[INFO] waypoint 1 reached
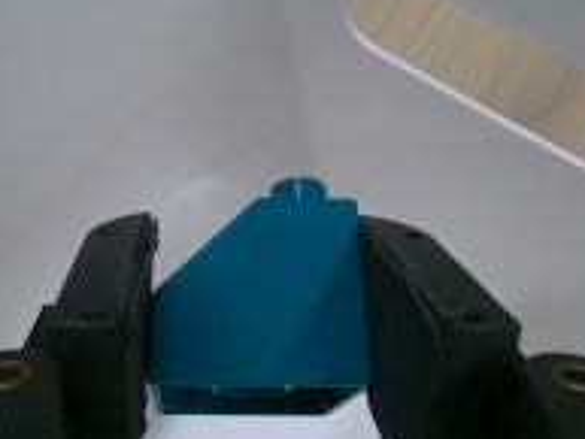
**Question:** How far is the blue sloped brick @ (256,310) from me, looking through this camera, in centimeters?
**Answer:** 8.5 cm

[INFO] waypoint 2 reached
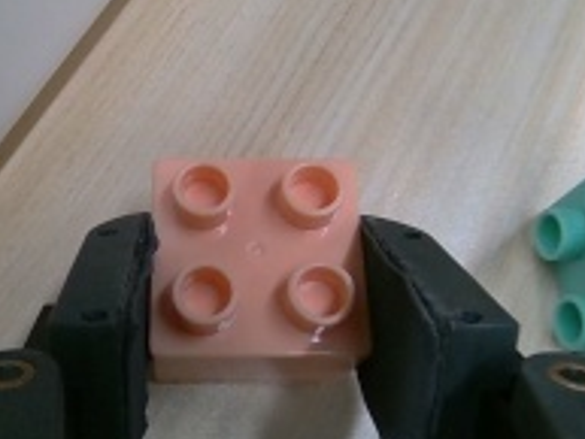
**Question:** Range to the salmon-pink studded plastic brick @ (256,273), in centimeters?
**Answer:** 8.5 cm

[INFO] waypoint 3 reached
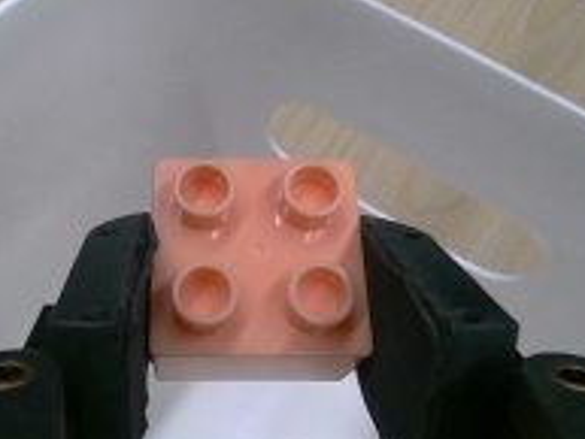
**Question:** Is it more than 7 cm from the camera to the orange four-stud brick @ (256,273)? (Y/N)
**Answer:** Y

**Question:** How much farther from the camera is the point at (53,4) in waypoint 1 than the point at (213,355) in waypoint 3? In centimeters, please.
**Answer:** 5.1 cm

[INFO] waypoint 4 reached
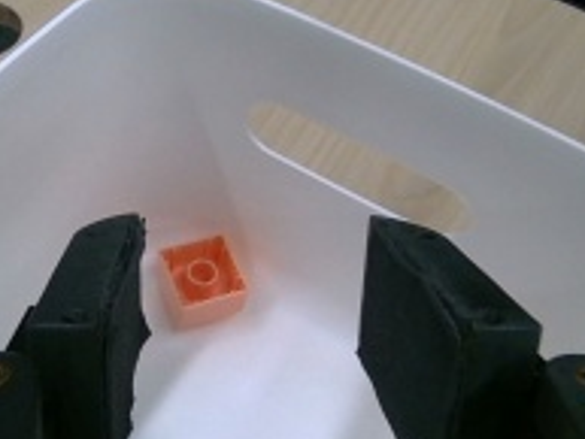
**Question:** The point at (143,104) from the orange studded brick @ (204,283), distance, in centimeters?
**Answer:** 9.0 cm

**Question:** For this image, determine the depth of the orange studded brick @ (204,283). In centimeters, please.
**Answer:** 28.8 cm

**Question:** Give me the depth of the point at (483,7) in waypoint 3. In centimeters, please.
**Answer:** 40.6 cm

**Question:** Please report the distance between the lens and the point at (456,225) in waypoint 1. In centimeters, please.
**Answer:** 21.8 cm

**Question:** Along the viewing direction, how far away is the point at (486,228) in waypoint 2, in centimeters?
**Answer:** 13.0 cm

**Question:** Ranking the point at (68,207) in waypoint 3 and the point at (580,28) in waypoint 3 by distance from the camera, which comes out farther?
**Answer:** the point at (580,28) in waypoint 3

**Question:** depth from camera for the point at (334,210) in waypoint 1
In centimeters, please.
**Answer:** 9.0 cm

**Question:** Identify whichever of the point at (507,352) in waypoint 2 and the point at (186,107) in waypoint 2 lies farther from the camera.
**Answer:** the point at (186,107) in waypoint 2

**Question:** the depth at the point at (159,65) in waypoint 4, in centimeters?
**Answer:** 22.4 cm

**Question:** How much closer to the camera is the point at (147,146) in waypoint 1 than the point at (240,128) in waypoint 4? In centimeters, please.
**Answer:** 3.2 cm

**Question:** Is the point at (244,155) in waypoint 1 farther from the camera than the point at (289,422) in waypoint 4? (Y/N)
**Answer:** N

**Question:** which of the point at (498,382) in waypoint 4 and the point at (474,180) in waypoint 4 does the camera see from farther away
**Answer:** the point at (474,180) in waypoint 4

